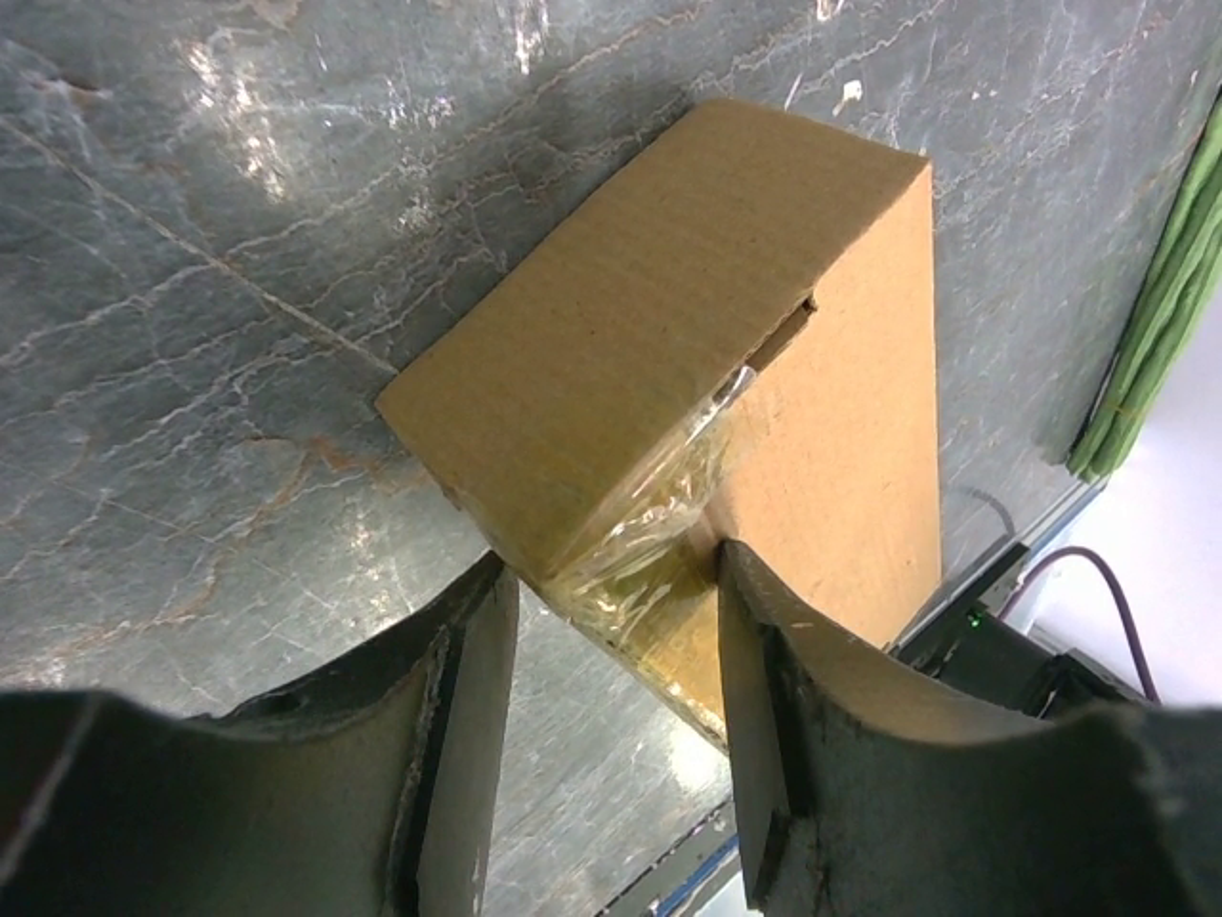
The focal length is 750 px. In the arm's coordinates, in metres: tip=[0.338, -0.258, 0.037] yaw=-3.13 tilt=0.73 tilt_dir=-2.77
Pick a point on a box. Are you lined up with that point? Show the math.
Box: pixel (760, 243)
Going straight down, the gripper lands at: (611, 558)
Error right in the picture ≈ 0.024 m
Error up in the picture ≈ 0.061 m
Picture right, in the arm's axes = (cos(yaw), sin(yaw)) = (cos(-3.13), sin(-3.13)) = (-1.000, -0.012)
Picture up, in the arm's axes = (-sin(yaw), cos(yaw)) = (0.012, -1.000)
Move = error right × picture right + error up × picture up = 0.024 × (-1.000, -0.012) + 0.061 × (0.012, -1.000) = (-0.023, -0.061) m
Goal = tip + move = (0.338, -0.258) + (-0.023, -0.061) = (0.315, -0.319) m
Distance to move = √((-0.023)² + (-0.061)²) = 0.065 m
Lined up (within 0.02 m)? 0.065 ≥ 0.02, so no
